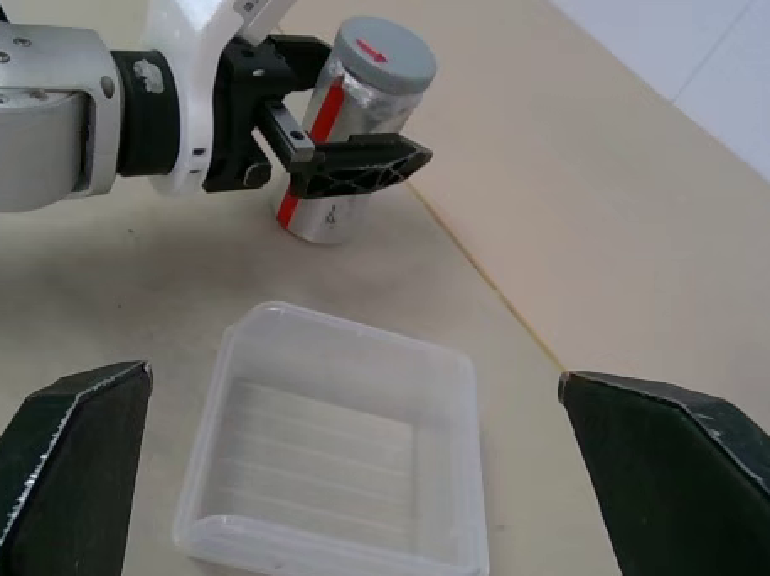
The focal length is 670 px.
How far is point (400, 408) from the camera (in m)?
0.32
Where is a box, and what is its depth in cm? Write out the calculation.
Pixel: (334, 457)
Edge pixels: (200, 421), (482, 489)
Apparent size = sqrt((482 - 200)^2 + (489 - 421)^2) = 290 px
Actual size ≈ 12.0 cm
Distance from the camera = focal length * actual size / apparent size = 670 * 12.0 / 290 = 27.7 cm
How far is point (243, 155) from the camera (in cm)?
28.4
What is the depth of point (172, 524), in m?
0.25
